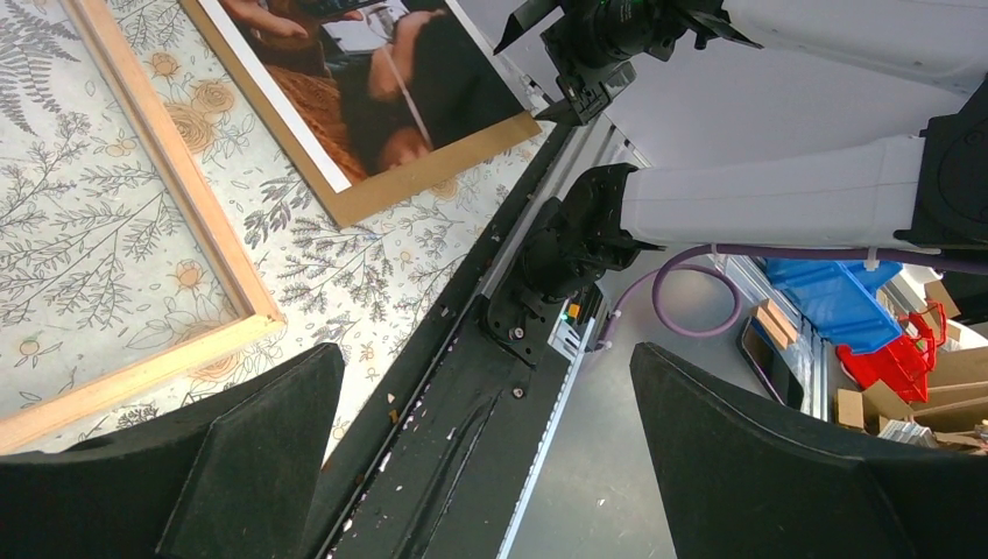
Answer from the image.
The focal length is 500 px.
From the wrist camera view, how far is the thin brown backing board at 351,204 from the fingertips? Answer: Around 313 mm, I'd say.
